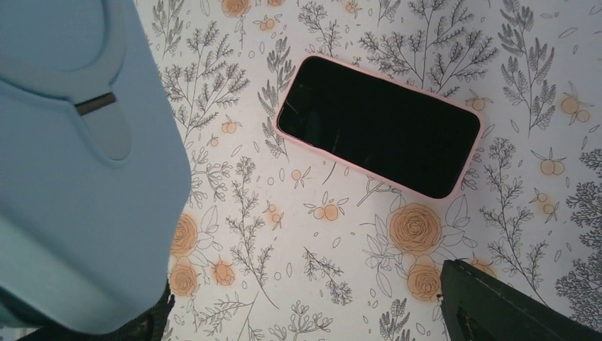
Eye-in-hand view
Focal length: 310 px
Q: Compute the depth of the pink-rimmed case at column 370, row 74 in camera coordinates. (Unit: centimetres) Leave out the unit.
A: 25.1
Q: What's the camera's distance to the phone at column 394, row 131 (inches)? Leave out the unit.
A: 9.1
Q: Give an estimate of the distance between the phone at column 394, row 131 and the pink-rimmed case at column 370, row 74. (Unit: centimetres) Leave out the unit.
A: 5.5
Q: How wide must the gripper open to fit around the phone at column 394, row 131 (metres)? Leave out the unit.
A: 0.072
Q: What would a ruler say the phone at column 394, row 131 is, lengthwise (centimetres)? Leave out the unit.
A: 15.0
